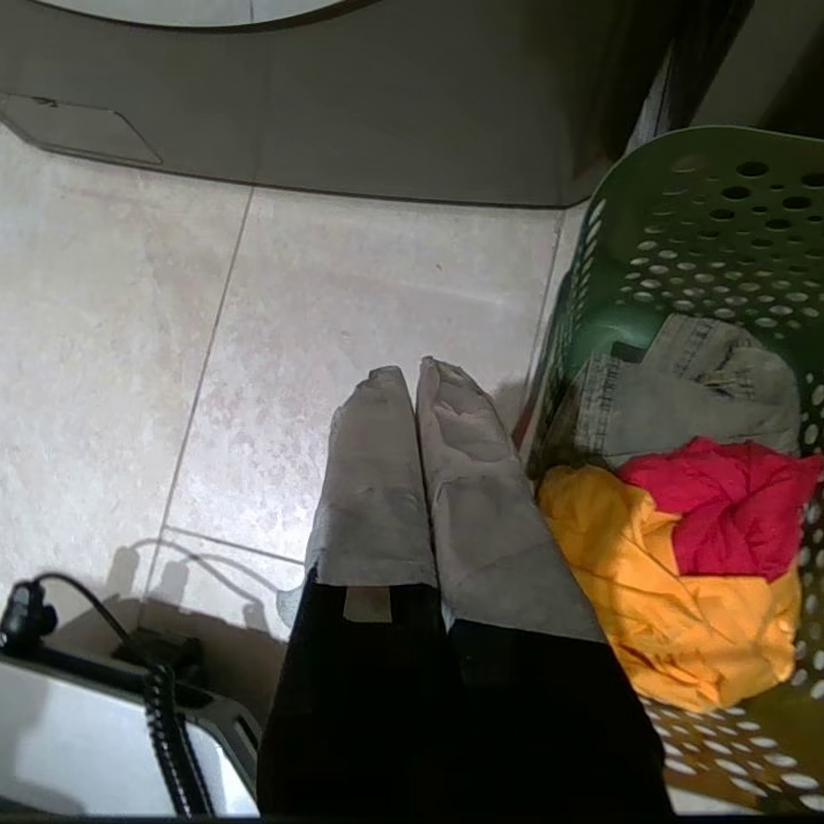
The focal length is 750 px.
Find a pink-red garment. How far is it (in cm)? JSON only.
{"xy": [735, 486], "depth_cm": 60.2}
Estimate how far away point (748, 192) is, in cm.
51.9
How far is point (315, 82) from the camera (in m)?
0.615
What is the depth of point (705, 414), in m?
0.652
